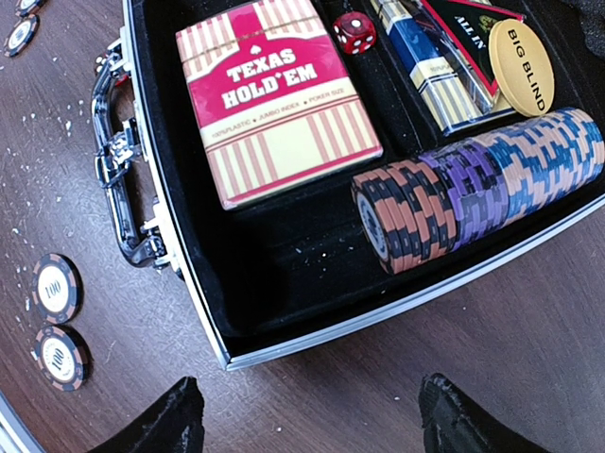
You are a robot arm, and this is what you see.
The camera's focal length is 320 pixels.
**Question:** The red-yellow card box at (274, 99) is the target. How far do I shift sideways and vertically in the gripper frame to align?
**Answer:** left 0.6 inches and up 3.3 inches

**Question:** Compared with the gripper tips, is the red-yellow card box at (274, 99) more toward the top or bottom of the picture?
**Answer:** top

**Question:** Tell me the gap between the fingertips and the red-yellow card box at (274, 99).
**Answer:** 4.3 inches

